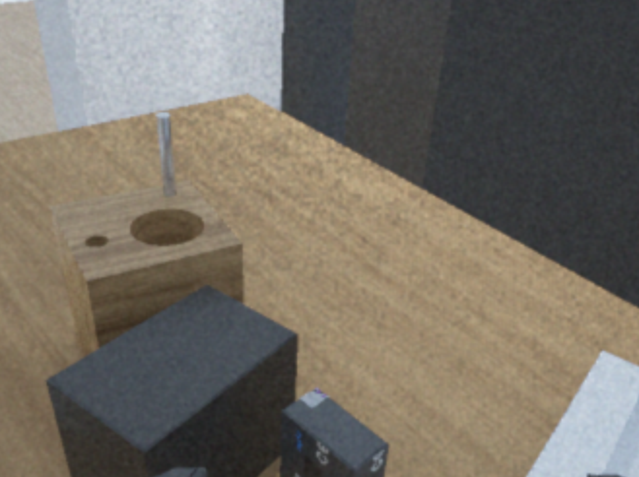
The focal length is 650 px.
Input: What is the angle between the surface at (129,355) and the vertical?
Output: 90°
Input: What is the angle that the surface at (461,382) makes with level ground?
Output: 0°
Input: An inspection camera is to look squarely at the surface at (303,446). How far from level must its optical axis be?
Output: 0°
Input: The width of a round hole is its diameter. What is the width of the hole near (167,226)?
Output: 1.2 inches
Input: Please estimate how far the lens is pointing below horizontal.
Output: 32°
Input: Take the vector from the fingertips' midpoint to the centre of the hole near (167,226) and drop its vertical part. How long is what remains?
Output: 6.8 inches
